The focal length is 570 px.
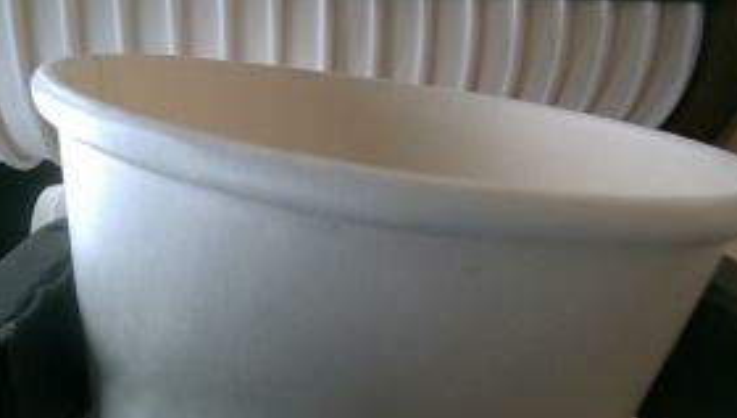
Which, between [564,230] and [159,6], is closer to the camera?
[564,230]

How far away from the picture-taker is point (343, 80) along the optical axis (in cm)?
13.1

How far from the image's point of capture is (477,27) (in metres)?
0.166

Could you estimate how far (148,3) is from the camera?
14.7cm

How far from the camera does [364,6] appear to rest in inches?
6.22

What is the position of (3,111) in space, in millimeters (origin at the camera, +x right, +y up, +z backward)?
(-105, 28, -152)

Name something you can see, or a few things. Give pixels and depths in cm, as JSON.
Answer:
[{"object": "cup", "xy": [375, 324], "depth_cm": 5.1}]

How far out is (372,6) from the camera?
0.158 metres

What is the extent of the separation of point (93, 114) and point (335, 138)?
0.292 ft

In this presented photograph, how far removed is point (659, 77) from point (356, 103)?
0.345ft

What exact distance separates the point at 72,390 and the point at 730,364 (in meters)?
0.082

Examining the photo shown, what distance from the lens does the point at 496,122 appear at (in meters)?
0.121

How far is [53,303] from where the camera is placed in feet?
0.223

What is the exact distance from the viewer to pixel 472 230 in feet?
0.153

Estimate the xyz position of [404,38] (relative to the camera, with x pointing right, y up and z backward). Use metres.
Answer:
(0.009, 0.048, -0.163)

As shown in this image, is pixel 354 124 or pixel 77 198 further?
pixel 354 124

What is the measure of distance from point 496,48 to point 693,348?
0.113 metres

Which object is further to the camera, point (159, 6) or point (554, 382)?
point (159, 6)
